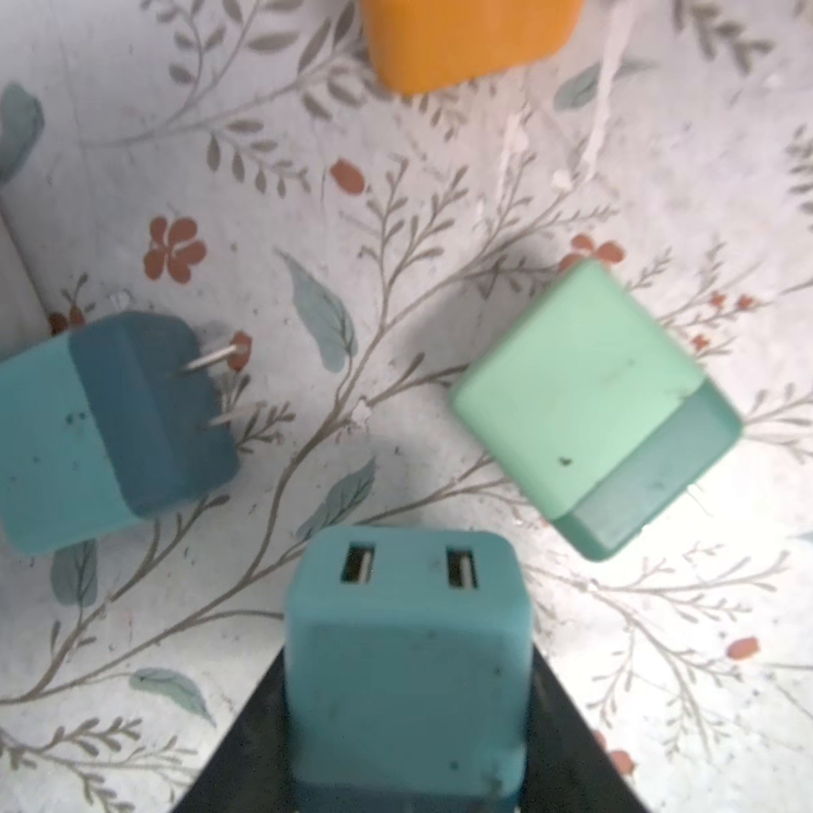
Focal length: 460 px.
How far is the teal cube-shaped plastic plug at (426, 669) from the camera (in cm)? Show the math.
Physical size ≈ 3.9 cm
Endpoints: (286, 669), (530, 669)
Size in the image = 530 - 286 = 244 px
Distance from the camera = focal length · physical size / size in the image = 460 · 3.9 / 244 = 7.4 cm
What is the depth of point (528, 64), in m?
0.108
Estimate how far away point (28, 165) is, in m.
0.118
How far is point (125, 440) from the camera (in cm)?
9.4
